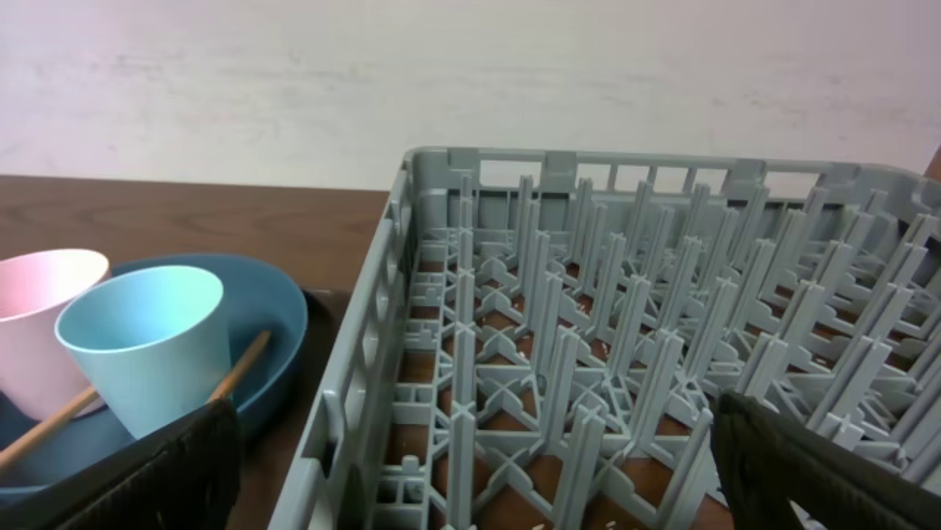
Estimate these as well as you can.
Can you tell if your hand is to the left of the light-blue cup located at (141, 330)?
A: No B: Yes
A
left or right: the pink cup located at (47, 277) position relative to gripper in the image?
A: left B: right
A
